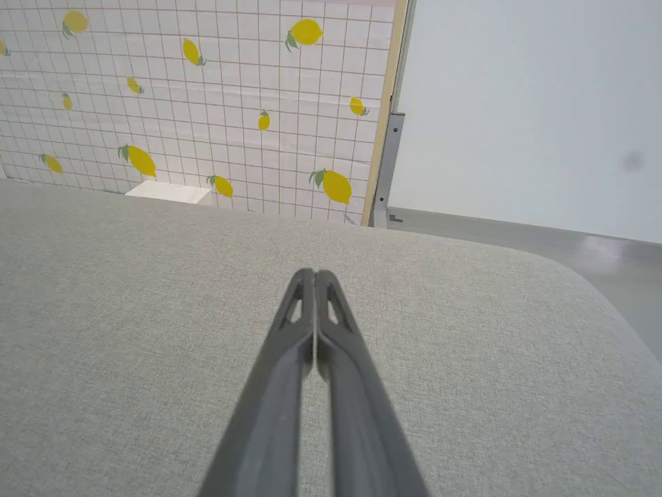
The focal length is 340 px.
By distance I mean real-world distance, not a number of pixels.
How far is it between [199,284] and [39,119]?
3.342 feet

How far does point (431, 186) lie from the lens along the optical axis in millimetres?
1030

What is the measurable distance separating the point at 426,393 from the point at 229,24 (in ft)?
2.650

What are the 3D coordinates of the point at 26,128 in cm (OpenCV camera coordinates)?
(-91.4, -36.1, 92.3)

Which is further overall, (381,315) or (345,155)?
(345,155)

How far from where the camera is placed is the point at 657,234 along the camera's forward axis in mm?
1015

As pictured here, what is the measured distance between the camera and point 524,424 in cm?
24.7

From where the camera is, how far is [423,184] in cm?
102.9

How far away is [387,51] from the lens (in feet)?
2.332

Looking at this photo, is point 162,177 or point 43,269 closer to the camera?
point 43,269

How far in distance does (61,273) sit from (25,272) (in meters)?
0.035

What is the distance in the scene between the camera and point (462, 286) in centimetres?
37.0

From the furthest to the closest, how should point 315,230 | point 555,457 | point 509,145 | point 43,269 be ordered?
point 509,145 > point 315,230 > point 43,269 > point 555,457

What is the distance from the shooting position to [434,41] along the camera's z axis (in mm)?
827

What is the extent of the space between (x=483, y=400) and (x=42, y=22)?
3.858 ft

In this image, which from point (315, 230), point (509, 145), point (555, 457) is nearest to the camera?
point (555, 457)

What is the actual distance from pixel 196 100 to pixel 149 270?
65.1cm

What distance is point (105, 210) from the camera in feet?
1.337

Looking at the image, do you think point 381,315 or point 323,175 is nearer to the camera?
point 381,315

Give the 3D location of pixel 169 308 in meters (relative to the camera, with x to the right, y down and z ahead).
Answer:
(-0.140, 0.053, 0.286)

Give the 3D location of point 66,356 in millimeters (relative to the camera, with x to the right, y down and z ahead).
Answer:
(-198, 81, 235)

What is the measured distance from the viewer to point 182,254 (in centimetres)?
34.9

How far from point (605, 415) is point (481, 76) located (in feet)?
2.701
